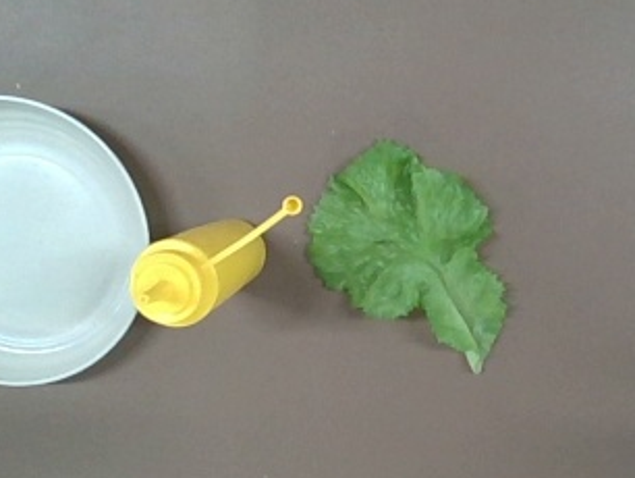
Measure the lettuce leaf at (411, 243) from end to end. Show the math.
Real span ≈ 14.0 cm
Edge pixels: (323, 196), (502, 292)
Span in the image = √((502 − 323)² + (292 − 196)²) = 203 px
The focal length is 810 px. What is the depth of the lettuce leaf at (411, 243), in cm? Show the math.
Depth = focal length × real span ÷ span in the image = 810 × 14.0 ÷ 203 = 55.9 cm
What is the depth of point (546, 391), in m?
0.578
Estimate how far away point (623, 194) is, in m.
0.555
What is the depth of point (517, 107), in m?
0.546
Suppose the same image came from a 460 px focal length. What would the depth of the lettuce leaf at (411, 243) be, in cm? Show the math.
Depth = focal length × real span ÷ span in the image = 460 × 14.0 ÷ 203 = 31.7 cm
